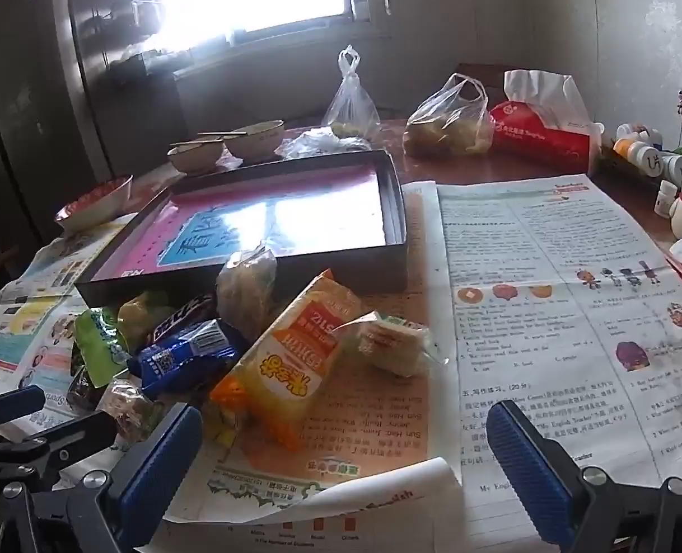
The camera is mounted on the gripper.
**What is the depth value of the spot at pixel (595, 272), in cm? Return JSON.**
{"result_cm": 23.2}

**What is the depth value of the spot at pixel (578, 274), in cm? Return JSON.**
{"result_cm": 23.3}

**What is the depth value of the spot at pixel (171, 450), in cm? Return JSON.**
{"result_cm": 8.0}

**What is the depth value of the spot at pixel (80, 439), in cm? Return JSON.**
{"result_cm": 10.6}

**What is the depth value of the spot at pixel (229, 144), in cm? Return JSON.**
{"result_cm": 55.3}

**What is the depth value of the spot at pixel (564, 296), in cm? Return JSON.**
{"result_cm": 21.6}

